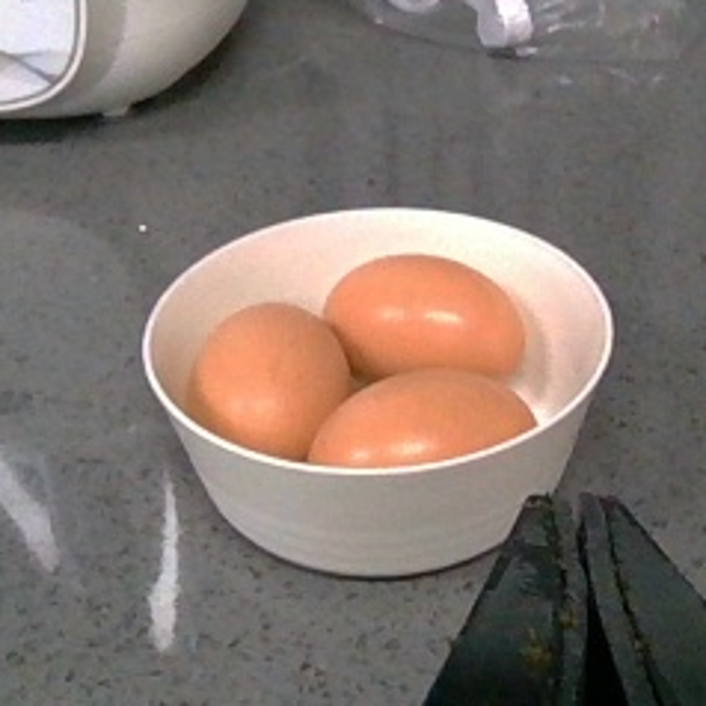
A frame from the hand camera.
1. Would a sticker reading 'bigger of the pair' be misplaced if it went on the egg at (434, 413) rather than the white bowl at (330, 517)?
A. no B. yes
B
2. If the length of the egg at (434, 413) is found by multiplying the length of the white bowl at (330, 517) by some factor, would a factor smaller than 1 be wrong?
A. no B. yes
A
